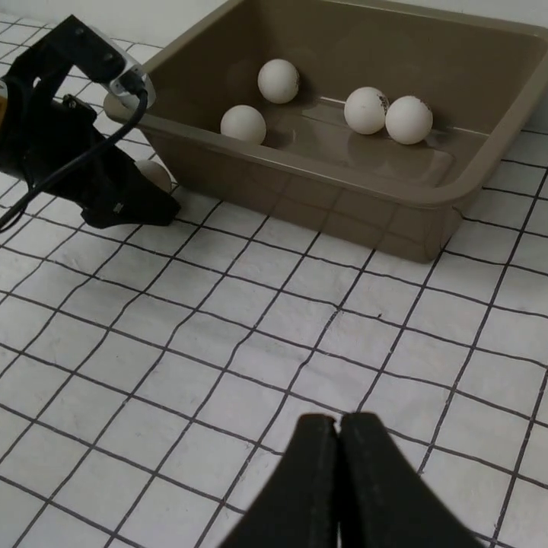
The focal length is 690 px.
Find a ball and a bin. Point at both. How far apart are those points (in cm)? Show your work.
Ball: pixel (409, 124), depth ≈ 59.4 cm
Bin: pixel (375, 191), depth ≈ 44.2 cm
Gap in the image plane ≈ 8.9 cm
Depth gap = 59.4 − 44.2 = 15.2 cm
Total distance = √(gap in the image plane² + depth gap²) = √(8.9² + 15.2²) = 17.6 cm
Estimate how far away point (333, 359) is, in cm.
46.4
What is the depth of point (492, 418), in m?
0.417
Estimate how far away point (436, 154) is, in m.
0.602
